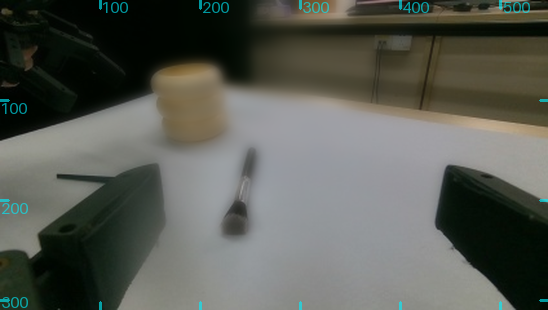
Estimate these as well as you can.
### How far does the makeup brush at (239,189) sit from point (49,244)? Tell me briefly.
Measured in 3D, the distance from point (49,244) to the makeup brush at (239,189) is 24.0 cm.

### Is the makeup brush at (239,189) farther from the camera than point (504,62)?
No

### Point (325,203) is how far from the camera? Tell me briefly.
In camera coordinates, point (325,203) has a depth of 27.7 cm.

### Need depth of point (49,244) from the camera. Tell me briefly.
In camera coordinates, point (49,244) has a depth of 5.3 cm.

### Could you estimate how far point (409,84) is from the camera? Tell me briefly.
The distance from the camera to point (409,84) is 143.2 cm.

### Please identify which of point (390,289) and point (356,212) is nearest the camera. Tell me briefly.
Comparing point (390,289) with point (356,212), the nearer to the camera is point (390,289).

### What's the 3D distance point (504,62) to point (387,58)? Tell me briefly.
The straight-line distance between point (504,62) and point (387,58) is 48.5 cm.

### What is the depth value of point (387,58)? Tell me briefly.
The z-distance from the camera to point (387,58) is 142.9 cm.

